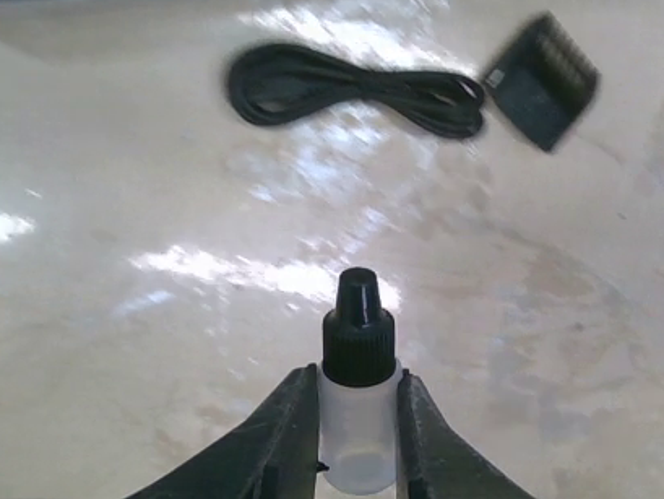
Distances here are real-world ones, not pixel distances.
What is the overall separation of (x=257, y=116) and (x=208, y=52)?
3.3 centimetres

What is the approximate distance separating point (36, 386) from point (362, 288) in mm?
208

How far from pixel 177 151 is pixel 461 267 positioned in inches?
5.62

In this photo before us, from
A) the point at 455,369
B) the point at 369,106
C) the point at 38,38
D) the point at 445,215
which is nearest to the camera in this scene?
the point at 38,38

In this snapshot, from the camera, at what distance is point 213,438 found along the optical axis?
1.006 feet

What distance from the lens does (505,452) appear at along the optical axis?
0.348 meters

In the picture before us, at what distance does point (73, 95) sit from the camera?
25.7cm

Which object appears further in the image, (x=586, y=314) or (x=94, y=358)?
(x=586, y=314)

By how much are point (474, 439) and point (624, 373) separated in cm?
9.8

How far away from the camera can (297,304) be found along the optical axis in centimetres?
29.8

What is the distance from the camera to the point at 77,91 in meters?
0.257

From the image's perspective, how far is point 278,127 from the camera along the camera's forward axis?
27.5cm

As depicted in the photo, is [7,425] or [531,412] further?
[531,412]

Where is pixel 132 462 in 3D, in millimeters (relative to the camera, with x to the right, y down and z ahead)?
(-93, 100, 301)

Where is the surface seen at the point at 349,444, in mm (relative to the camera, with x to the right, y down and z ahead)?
(4, 44, 141)

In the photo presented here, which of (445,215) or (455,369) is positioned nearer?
(445,215)

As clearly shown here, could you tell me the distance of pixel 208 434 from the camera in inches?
12.03

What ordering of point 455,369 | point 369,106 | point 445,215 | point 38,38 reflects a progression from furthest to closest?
point 455,369
point 445,215
point 369,106
point 38,38

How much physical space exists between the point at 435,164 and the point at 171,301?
0.134 metres

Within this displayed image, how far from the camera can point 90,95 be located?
25.8cm

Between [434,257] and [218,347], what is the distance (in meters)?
0.110

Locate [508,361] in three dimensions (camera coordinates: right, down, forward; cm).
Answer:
(9.6, 6.0, 33.2)

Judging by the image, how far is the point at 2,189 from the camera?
0.852 feet
